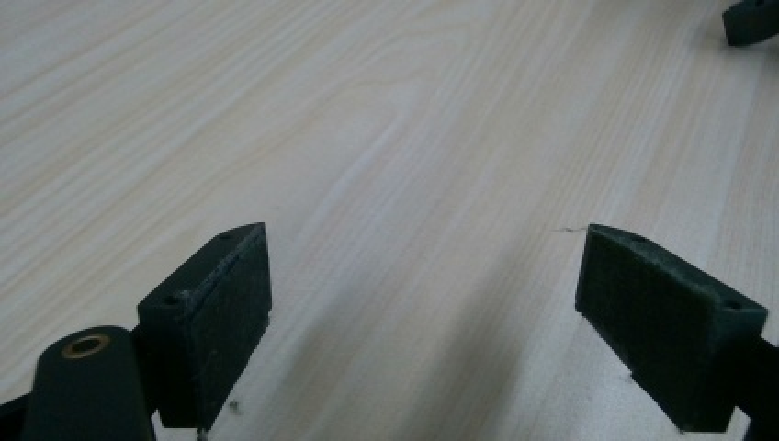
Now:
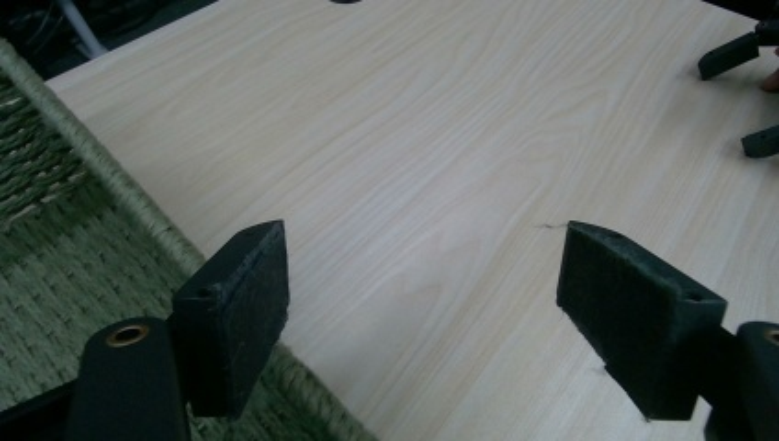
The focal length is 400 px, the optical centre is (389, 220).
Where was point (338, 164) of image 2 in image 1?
[31, 123]
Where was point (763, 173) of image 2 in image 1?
[759, 68]
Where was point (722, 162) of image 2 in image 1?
[695, 57]
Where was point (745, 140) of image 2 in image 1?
[728, 15]
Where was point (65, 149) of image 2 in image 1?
out of view
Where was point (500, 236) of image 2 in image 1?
[311, 222]
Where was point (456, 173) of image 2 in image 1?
[246, 117]
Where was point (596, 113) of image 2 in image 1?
[495, 0]
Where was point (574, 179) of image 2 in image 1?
[454, 105]
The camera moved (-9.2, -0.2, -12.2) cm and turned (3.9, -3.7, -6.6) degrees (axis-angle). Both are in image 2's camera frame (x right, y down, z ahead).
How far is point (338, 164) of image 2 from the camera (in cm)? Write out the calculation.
Same point in image 1: (31, 123)
Lens distortion: small
Without the rotation = (31, 123) rotated by (-3.9, 3.7, 6.6) degrees = (91, 119)
Parallax in x = 91 - 338 = -247 px
Pixels from centre = 91 - 389 = -298 px
Depth = (focal length * move right - pixels from centre * move ahead) / parallax = (400 * (-9.2) - (-298) * (-12.2)) / (-247) = (-3680 - 3635.6) / (-247) = -7315.6 / (-247) = 29.6 cm
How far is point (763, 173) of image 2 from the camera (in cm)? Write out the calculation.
Same point in image 1: (759, 68)
Lens distortion: small
Without the rotation = (759, 68) rotated by (-3.9, 3.7, 6.6) degrees = (816, 136)
Parallax in x = 816 - 763 = 53 px
Pixels from centre = 816 - 389 = 427 px
Depth = (focal length * move right - pixels from centre * move ahead) / parallax = (400 * (-9.2) - 427 * (-12.2)) / 53 = (-3680 - (-5209.4)) / 53 = 1529.4 / 53 = 28.9 cm
